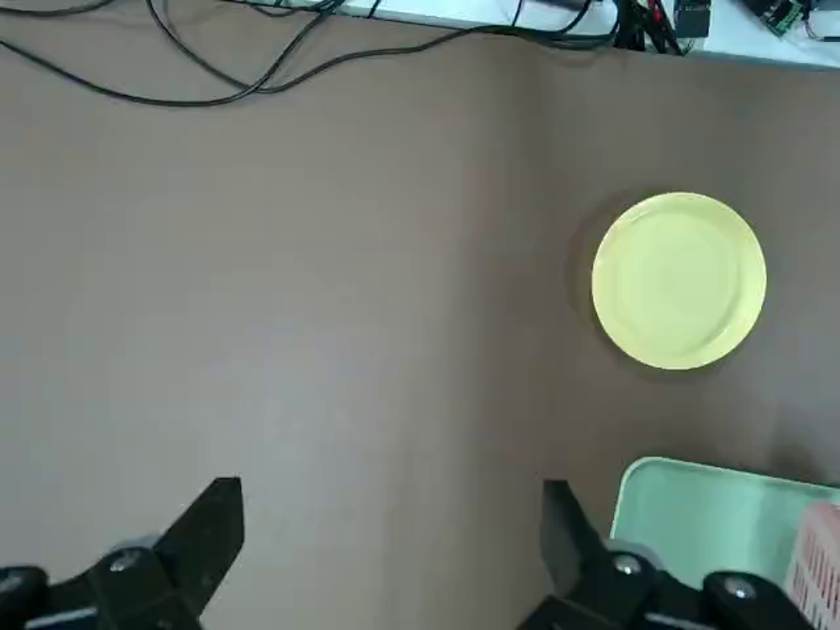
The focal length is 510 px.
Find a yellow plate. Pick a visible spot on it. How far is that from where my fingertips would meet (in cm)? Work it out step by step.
Where the fingertips would meet: pixel (395, 487), depth: about 15.6 cm
Yellow plate: pixel (677, 269), depth: about 54.6 cm
Ahead = object depth - fingertip depth = 54.6 - 15.6 = 39.0 cm
Right of the fingertips: about 28.4 cm
Down from the fingertips: about -10.7 cm
Distance = sqrt(ahead^2 + right^2 + down^2) = sqrt(39.0^2 + 28.4^2 + (-10.7)^2) = 49.4 cm
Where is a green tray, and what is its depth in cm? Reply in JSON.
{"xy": [710, 519], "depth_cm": 55.9}
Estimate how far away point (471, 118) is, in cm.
54.0
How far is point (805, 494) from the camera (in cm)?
56.0
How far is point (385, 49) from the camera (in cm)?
53.4
